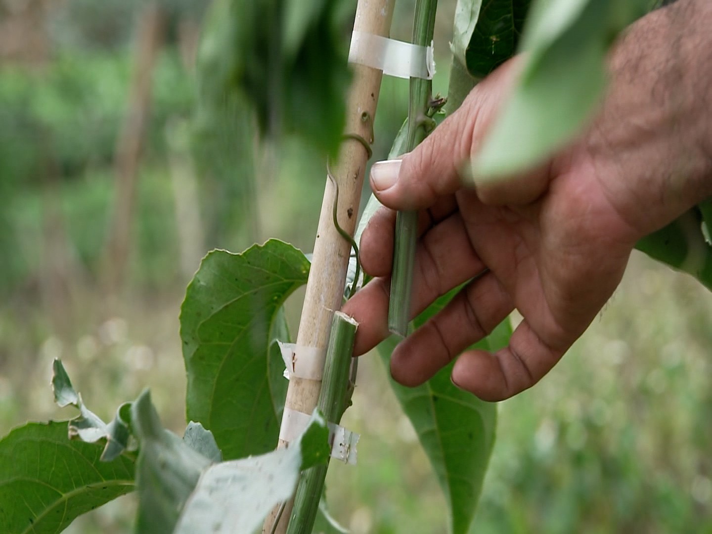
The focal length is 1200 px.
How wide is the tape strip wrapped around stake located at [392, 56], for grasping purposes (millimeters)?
approximately 15 mm

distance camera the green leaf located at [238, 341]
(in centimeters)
approximately 63.1 cm

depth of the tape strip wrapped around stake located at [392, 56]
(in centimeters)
approximately 52.8 cm

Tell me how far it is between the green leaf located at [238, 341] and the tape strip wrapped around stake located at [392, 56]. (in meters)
approximately 0.184 m

